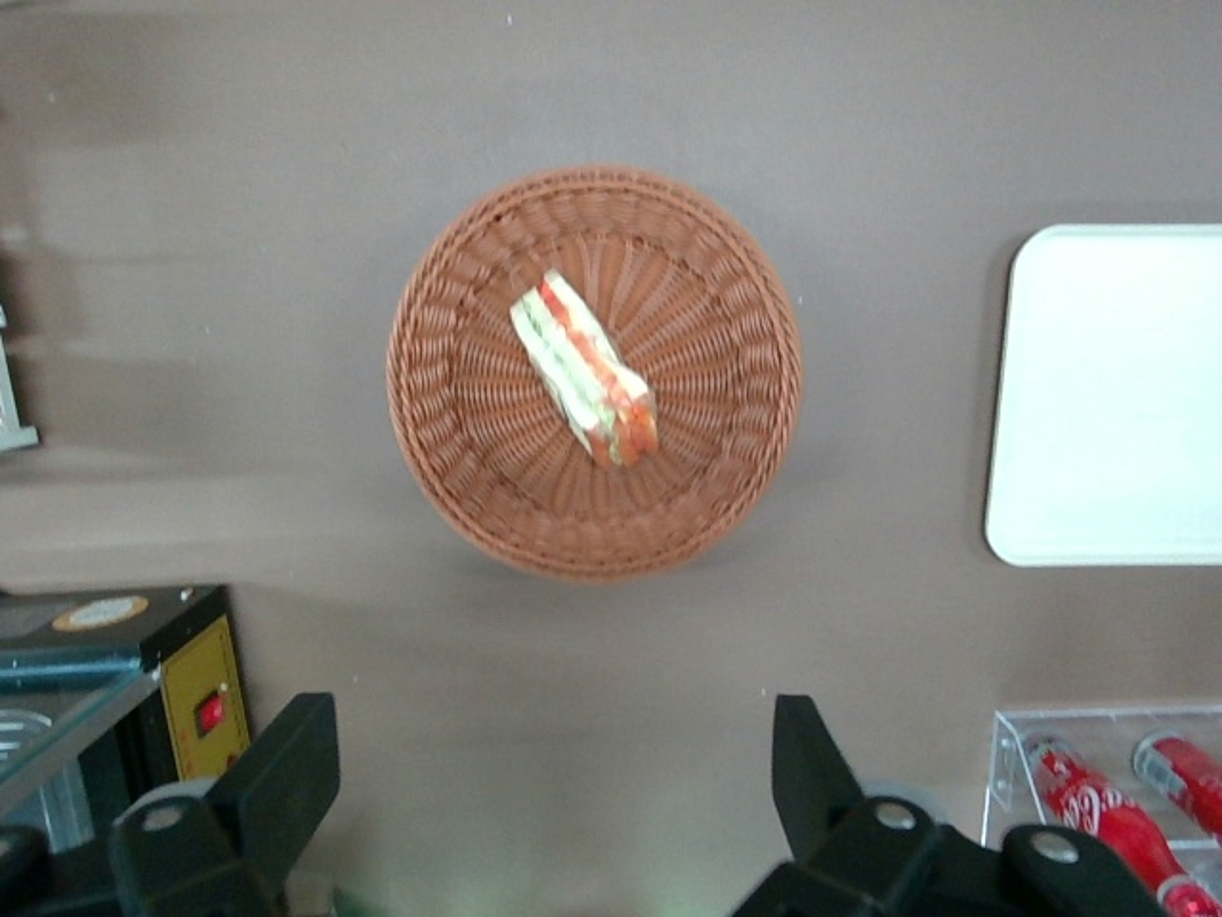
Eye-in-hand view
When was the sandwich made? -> The photo can't show when the sandwich was made.
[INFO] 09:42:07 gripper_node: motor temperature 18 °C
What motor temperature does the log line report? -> The log line reports a motor temperature of 18 °C.
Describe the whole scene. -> A round brown wicker basket holding a sandwich sits on a grey-brown surface, with a white tray to its right. A clear container with red bottles is at the lower right, and a black and yellow appliance with a red switch is at the lower left. Two black gripper fingers reach in from the bottom edge.
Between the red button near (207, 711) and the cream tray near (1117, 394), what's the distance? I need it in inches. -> about 29.6 in
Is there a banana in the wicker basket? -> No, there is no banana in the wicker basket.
